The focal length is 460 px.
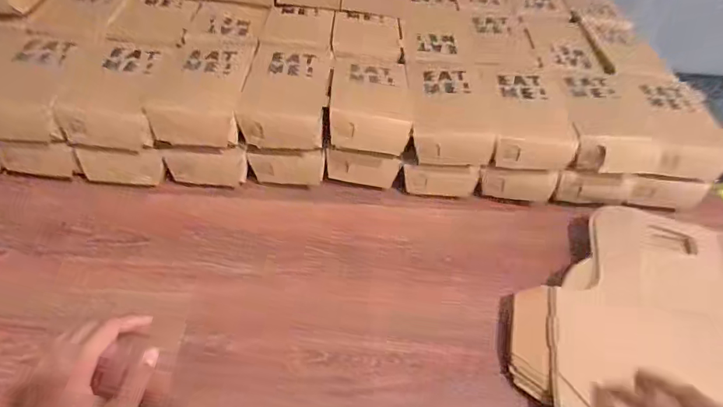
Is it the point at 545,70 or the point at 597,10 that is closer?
the point at 545,70

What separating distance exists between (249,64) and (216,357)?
32.3 centimetres

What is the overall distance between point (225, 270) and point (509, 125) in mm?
347

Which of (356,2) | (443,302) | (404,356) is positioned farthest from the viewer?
(356,2)

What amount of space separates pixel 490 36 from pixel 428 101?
0.199 meters

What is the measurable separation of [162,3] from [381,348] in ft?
1.736

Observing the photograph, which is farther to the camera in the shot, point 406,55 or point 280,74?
point 406,55

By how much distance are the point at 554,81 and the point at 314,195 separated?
328 mm

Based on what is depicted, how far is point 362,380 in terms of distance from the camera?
0.413 m

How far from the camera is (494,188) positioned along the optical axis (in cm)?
54.7

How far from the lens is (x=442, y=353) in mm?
432

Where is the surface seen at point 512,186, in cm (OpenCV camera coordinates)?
(18.0, -2.0, 54.5)

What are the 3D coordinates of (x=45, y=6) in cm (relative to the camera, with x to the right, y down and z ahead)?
(-39.0, -24.3, 56.5)

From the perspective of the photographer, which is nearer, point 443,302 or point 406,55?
point 443,302

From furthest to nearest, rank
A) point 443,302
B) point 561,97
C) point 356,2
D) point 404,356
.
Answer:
point 356,2 > point 561,97 > point 443,302 > point 404,356

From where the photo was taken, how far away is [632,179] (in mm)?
537

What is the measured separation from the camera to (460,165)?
1.685 feet

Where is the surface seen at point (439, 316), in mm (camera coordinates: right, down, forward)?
(80, 116, 468)

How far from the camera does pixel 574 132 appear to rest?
1.664ft

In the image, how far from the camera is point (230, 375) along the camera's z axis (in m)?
0.400

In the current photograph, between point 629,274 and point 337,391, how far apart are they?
12.59 inches

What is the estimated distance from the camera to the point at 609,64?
0.621 meters

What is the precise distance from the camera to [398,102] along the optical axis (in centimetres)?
51.5
